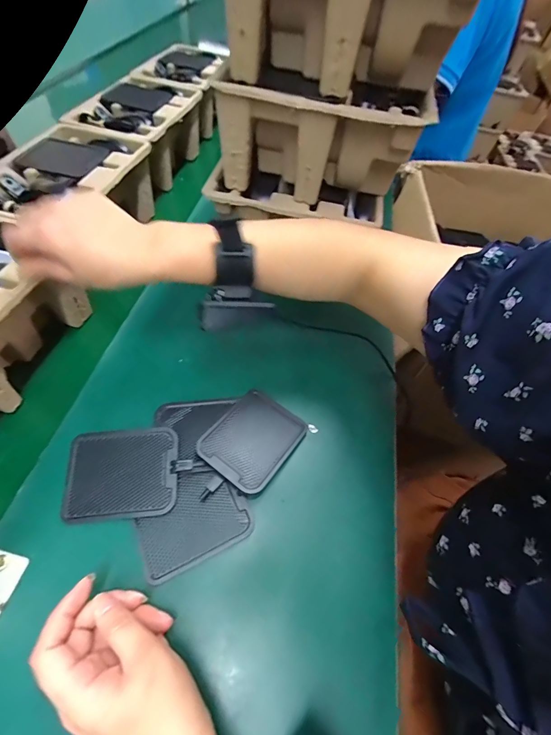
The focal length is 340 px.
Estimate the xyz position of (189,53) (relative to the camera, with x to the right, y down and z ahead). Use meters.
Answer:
(-0.197, -0.718, 0.768)

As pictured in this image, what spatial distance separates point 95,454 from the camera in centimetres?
32.2

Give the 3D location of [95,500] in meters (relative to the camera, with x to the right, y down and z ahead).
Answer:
(-0.164, 0.121, 0.305)

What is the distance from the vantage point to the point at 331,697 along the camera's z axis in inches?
13.36

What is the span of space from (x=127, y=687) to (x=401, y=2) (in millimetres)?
541

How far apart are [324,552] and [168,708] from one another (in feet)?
0.848

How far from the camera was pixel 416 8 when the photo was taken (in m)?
0.287

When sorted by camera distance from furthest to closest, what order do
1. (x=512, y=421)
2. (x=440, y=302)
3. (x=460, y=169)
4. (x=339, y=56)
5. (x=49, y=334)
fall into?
(x=460, y=169) > (x=49, y=334) > (x=339, y=56) > (x=440, y=302) > (x=512, y=421)

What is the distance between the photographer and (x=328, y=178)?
442 millimetres

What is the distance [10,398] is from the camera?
1.142ft

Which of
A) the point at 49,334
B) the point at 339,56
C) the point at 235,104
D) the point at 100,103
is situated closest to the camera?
the point at 339,56

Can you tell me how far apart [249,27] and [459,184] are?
56.1 centimetres

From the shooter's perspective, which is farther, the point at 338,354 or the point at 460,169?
the point at 460,169

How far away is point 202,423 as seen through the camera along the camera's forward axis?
366 millimetres

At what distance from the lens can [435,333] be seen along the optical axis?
0.241m

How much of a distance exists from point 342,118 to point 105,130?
0.380 m

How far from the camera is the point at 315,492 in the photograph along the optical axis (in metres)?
0.444

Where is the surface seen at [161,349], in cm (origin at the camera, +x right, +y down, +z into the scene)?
(-14.3, -2.2, 42.2)

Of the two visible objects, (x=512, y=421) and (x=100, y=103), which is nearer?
(x=512, y=421)

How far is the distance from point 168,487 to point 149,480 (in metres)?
0.020

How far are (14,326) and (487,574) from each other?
1.536ft

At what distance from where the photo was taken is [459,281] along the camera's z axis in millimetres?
226

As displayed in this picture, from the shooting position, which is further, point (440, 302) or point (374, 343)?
point (374, 343)
